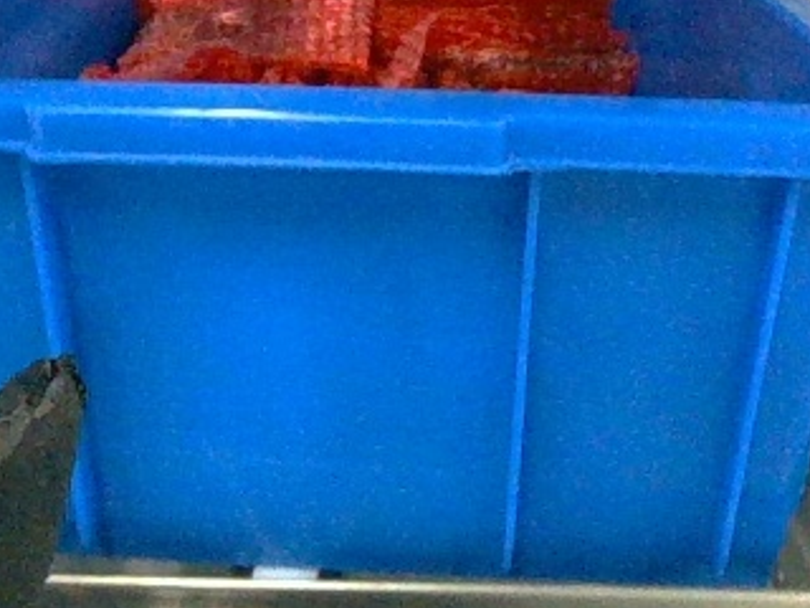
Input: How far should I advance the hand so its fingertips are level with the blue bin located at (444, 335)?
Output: The blue bin located at (444, 335) is 14.2 cm ahead.
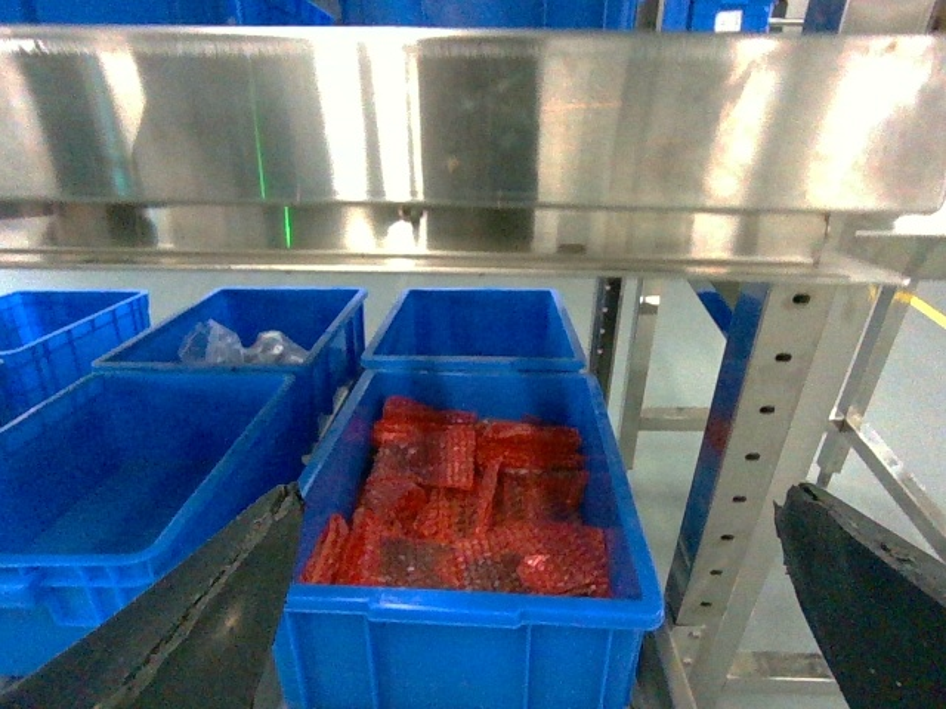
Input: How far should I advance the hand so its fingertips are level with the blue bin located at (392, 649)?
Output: The blue bin located at (392, 649) is 22.8 cm ahead.
